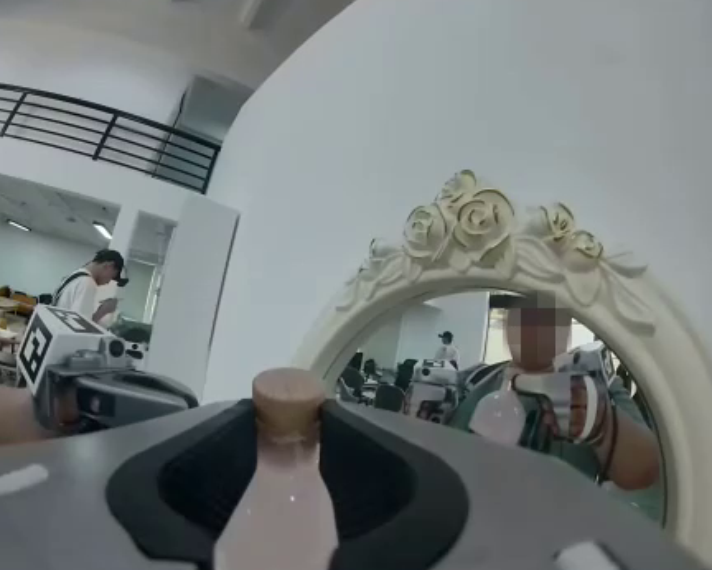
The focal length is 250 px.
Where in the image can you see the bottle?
(277,534)

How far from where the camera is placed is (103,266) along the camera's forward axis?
97.6 cm

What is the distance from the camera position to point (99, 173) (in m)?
1.915

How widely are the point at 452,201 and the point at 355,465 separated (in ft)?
0.622

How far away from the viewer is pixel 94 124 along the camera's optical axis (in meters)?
1.900

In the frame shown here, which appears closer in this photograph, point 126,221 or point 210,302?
point 210,302

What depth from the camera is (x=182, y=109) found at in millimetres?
2536

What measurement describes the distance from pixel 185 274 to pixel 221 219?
0.257m

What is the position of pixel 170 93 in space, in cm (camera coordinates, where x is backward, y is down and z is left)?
(-240.3, -288.2, 254.0)

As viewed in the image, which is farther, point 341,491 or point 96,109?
point 96,109

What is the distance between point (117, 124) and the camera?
2070mm

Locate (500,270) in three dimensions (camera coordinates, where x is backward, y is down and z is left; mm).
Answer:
(-179, -9, -106)

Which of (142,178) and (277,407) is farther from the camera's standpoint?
(142,178)

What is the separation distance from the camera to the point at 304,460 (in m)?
0.106

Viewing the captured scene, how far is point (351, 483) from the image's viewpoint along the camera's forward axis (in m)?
0.085

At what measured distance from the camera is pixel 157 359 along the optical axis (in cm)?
69.2

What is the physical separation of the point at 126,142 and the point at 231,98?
172.1cm

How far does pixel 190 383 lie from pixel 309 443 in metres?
0.916
